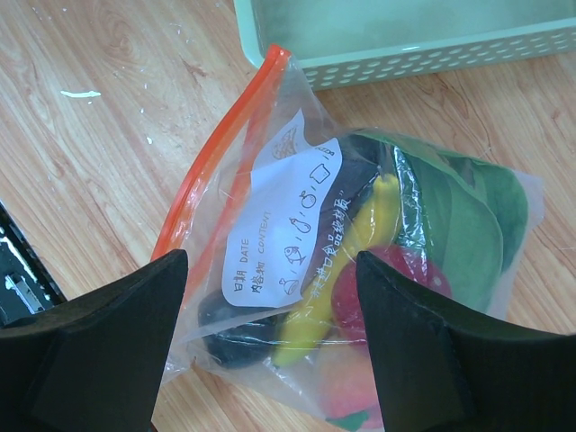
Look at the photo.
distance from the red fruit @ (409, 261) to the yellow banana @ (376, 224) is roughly 2.9 centimetres
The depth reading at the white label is 19.7 centimetres.
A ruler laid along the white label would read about 10.4 centimetres.
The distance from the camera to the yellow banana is 21.2 centimetres.
